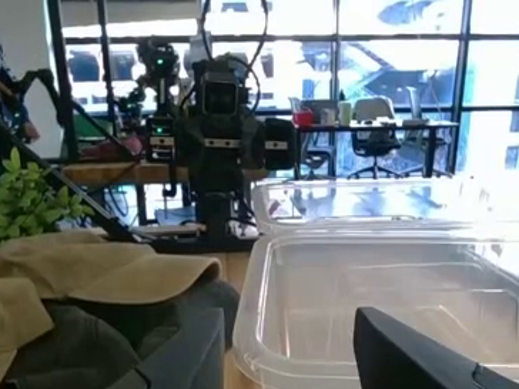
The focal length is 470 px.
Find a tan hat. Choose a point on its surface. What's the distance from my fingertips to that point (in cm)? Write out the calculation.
Where the fingertips would meet: pixel (300, 336), depth ≈ 10.9 cm
Tan hat: pixel (83, 268), depth ≈ 46.9 cm
Ahead = object depth − fingertip depth = 46.9 − 10.9 = 36.0 cm
Right of the fingertips ≈ -18.4 cm
Down from the fingertips ≈ -0.8 cm
Total distance = √(ahead² + right² + down²) = √(36.0² + (-18.4)² + (-0.8)²) = 40.4 cm
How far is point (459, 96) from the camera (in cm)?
401.3
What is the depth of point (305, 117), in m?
3.777
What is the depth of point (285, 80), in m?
4.042
